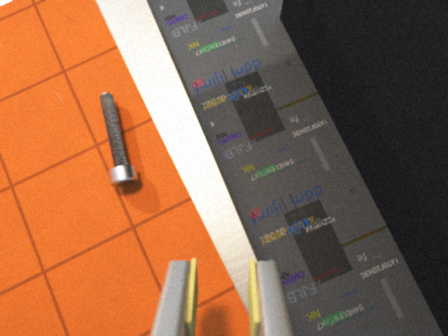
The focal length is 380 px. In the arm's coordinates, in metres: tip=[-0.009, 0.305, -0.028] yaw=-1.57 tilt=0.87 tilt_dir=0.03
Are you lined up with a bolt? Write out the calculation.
Bolt: pixel (116, 145)
Where the gripper would land if lowered vertically: (226, 270)
Error right in the picture ≈ -0.046 m
Error up in the picture ≈ 0.050 m
Picture right, in the arm's axes = (cos(yaw), sin(yaw)) = (cos(-1.57), sin(-1.57)) = (0.001, -1.000)
Picture up, in the arm's axes = (-sin(yaw), cos(yaw)) = (1.000, 0.001)
Move = error right × picture right + error up × picture up = -0.046 × (0.001, -1.000) + 0.050 × (1.000, 0.001) = (0.050, 0.046) m
Target = tip + move = (-0.009, 0.305) + (0.050, 0.046) = (0.041, 0.351) m
Distance to move = √(0.050² + 0.046²) = 0.068 m
Lined up (within 0.02 m)? 0.068 ≥ 0.02, so no
